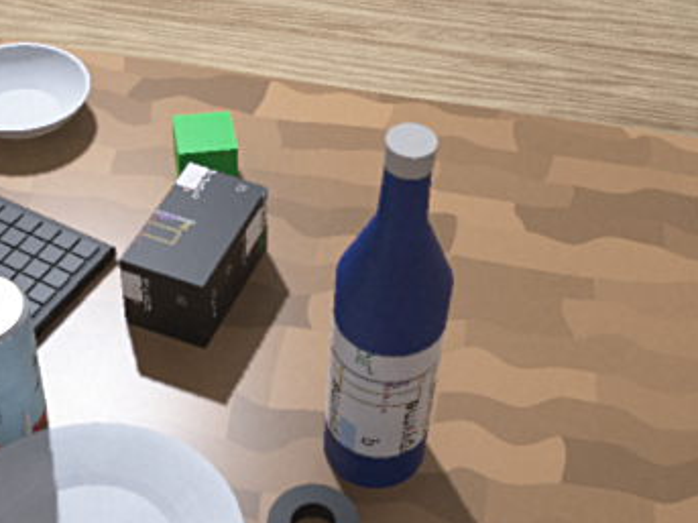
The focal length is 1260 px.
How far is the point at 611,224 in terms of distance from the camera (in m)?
1.121

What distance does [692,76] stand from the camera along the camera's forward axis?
94.93 inches

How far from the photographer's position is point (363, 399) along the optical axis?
0.844 metres

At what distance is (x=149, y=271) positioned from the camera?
953 millimetres

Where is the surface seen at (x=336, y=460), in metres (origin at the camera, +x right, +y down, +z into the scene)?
(-0.009, 0.144, 0.911)

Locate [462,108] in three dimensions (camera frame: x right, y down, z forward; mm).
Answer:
(111, -149, 1222)

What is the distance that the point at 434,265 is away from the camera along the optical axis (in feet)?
2.554

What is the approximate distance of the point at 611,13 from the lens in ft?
8.337

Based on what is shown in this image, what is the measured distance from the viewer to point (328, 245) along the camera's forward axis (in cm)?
108.3

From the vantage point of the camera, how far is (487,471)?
93.1 centimetres

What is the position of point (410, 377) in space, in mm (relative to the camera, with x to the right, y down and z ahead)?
(40, 76, 826)

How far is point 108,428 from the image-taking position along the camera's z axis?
92.0 cm
